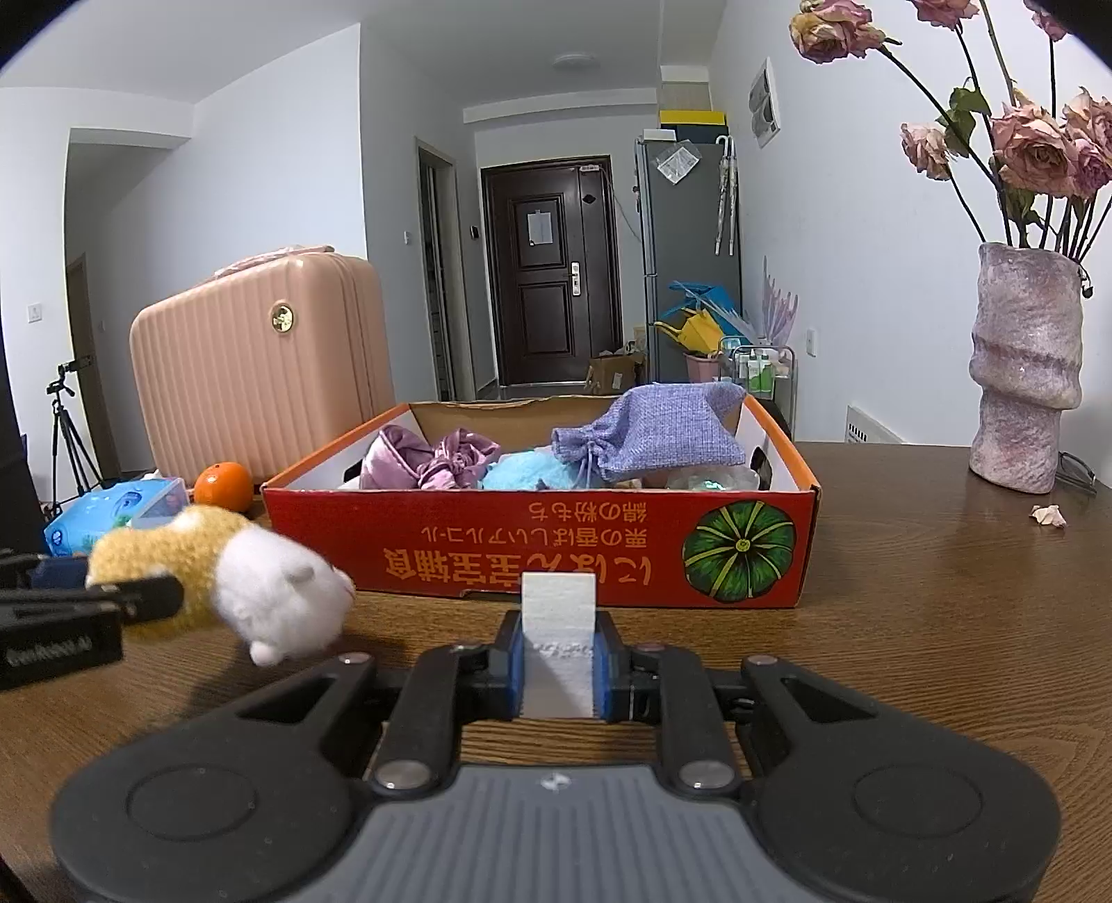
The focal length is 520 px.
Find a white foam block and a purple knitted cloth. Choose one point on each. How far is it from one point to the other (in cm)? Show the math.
White foam block: pixel (557, 603), depth ≈ 12.9 cm
Purple knitted cloth: pixel (661, 424), depth ≈ 29.5 cm
Difference across the image ≈ 9.3 cm
Depth difference = 29.5 − 12.9 = 16.6 cm
Distance = √(difference across the image² + depth difference²) = √(9.3² + 16.6²) = 19.0 cm
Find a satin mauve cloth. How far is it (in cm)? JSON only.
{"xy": [399, 459], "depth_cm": 29.6}
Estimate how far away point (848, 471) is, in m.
0.440
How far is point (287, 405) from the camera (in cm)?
44.8
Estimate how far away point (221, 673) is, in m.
0.234
